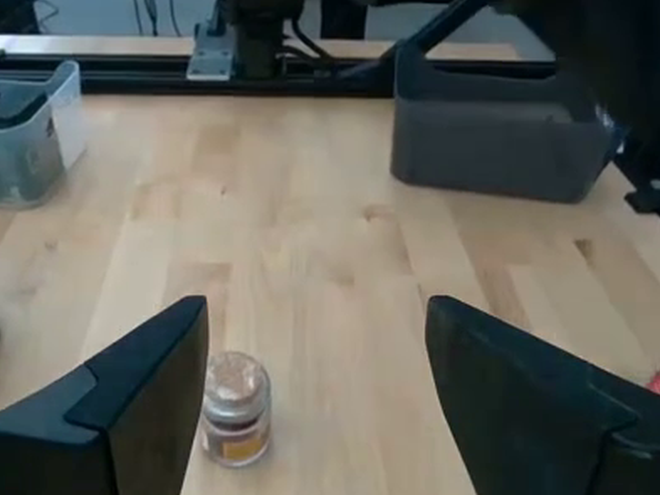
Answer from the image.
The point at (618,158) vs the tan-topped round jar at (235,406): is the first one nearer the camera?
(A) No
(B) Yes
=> A
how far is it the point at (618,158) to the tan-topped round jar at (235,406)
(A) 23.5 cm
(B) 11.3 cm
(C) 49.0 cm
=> C
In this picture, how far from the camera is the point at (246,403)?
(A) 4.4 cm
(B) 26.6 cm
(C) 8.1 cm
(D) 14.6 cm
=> B
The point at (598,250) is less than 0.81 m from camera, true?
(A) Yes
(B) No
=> A
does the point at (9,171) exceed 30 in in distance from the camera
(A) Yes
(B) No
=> B
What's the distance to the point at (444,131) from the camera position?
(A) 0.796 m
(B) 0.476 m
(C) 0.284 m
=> B
